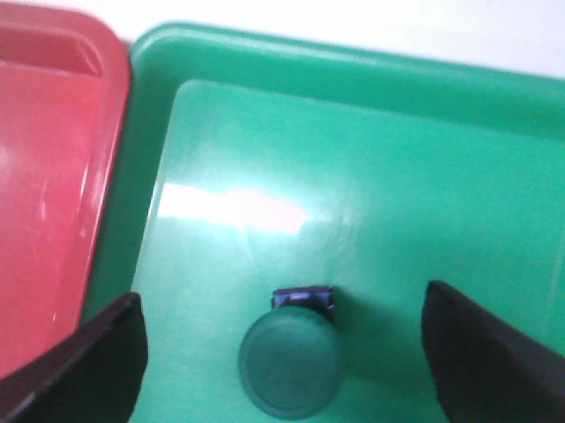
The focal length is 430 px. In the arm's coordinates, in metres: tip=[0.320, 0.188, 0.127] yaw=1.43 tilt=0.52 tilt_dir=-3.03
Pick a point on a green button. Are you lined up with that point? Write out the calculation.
Green button: pixel (291, 363)
Where the gripper would land: (305, 305)
Offset right in the picture ≈ -0.004 m
Offset up in the picture ≈ -0.019 m
Picture right, in the arm's axes = (cos(yaw), sin(yaw)) = (cos(1.43), sin(1.43)) = (0.140, 0.990)
Picture up, in the arm's axes = (-sin(yaw), cos(yaw)) = (-0.990, 0.140)
Move = offset right * picture right + offset up * picture up = -0.004 * (0.140, 0.990) + (-0.019) * (-0.990, 0.140) = (0.018, -0.007) m
New position = tip + move = (0.320, 0.188) + (0.018, -0.007) = (0.338, 0.181) m
Distance to move = sqrt(0.018^2 + (-0.007)^2) = 0.019 m
Lined up (within 0.02 m)? 0.019 < 0.02, so yes
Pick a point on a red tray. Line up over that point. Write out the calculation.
Red tray: pixel (64, 63)
Where the gripper would land: (305, 305)
Offset right in the picture ≈ -0.137 m
Offset up in the picture ≈ 0.129 m
Picture right, in the arm's axes = (cos(yaw), sin(yaw)) = (cos(1.43), sin(1.43)) = (0.140, 0.990)
Picture up, in the arm's axes = (-sin(yaw), cos(yaw)) = (-0.990, 0.140)
Move = offset right * picture right + offset up * picture up = -0.137 * (0.140, 0.990) + 0.129 * (-0.990, 0.140) = (-0.147, -0.118) m
New position = tip + move = (0.320, 0.188) + (-0.147, -0.118) = (0.173, 0.070) m
Distance to move = sqrt((-0.147)^2 + (-0.118)^2) = 0.189 m
Lined up already (within 0.02 m)? 0.189 >= 0.02, so no
